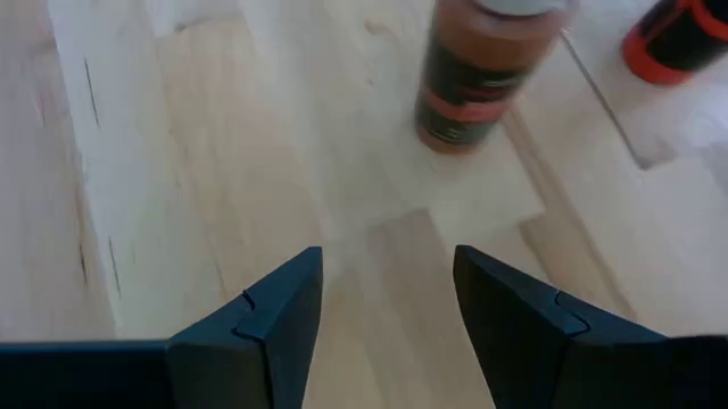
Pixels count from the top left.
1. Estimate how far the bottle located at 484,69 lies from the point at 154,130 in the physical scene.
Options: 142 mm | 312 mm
142 mm
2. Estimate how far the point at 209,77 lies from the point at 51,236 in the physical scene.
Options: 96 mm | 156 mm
96 mm
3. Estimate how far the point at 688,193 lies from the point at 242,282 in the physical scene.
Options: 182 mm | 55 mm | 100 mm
182 mm
